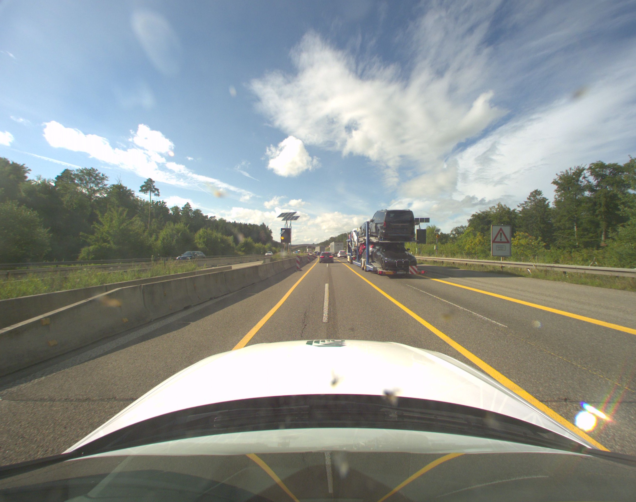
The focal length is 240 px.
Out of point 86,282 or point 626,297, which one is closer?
point 86,282

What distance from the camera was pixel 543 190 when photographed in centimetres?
7587

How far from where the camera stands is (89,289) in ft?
16.5

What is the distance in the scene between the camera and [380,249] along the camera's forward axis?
14.0 m

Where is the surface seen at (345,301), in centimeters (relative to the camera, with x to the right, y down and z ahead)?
(69, 153, 706)

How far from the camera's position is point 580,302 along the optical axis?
6638 millimetres

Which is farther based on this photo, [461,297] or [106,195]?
[106,195]

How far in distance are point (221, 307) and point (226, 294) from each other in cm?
203

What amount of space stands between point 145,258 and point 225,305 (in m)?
37.3

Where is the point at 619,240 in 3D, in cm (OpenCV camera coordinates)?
(2443, -75, 1954)

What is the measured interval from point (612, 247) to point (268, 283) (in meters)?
24.0

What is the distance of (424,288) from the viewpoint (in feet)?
30.4

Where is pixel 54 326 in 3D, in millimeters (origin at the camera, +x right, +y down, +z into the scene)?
(-4187, 1193, 3717)

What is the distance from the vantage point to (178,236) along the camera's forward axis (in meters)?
43.0

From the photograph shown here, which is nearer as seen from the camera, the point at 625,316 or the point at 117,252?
the point at 625,316

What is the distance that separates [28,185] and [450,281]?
64.8 metres

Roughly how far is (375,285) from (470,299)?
3847mm

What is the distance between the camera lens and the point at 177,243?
43041 millimetres

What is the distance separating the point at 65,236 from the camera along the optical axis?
147ft

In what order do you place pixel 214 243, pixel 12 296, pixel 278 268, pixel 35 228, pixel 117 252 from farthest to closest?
pixel 214 243 > pixel 117 252 > pixel 35 228 > pixel 278 268 > pixel 12 296

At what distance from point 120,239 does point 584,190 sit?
9134cm

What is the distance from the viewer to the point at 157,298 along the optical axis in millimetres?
5743

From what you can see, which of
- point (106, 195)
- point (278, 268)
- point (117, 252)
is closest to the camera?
point (278, 268)
